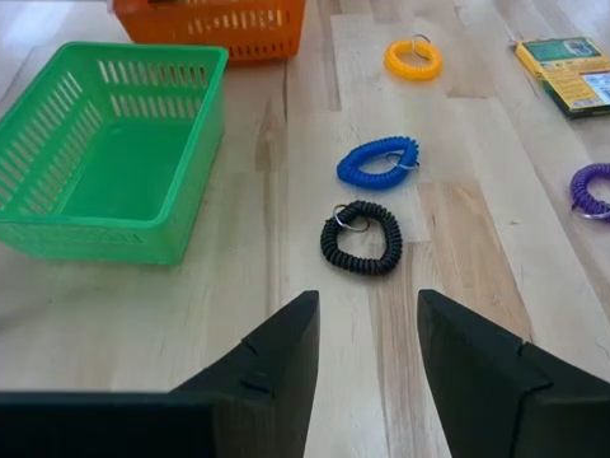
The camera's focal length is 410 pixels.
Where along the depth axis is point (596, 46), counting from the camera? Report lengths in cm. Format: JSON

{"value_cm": 36}

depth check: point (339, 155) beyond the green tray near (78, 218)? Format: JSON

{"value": true}

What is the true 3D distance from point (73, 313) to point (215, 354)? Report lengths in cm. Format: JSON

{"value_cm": 8}

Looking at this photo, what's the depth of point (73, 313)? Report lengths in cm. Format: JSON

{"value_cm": 23}

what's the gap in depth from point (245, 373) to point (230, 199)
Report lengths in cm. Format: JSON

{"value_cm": 21}

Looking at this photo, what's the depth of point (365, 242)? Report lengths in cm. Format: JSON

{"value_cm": 25}

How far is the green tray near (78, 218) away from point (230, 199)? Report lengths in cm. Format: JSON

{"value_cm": 10}

